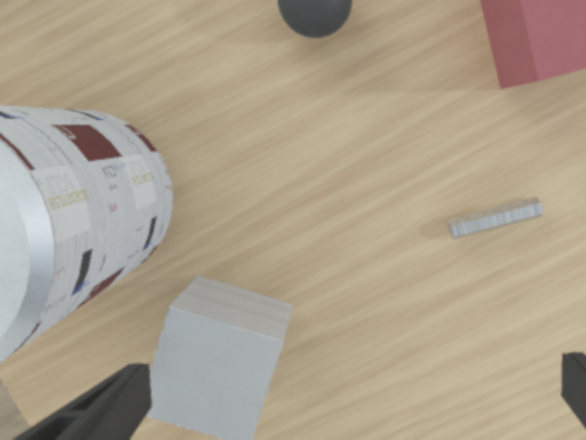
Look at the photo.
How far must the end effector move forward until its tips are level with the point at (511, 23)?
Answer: 2.9 inches.
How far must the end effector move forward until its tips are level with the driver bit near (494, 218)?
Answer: 3.9 inches.
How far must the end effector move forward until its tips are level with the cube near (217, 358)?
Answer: 2.3 inches.
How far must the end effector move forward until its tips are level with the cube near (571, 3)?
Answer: 2.4 inches.
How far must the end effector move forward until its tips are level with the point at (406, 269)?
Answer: 4.1 inches.
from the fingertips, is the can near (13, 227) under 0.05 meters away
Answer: No.
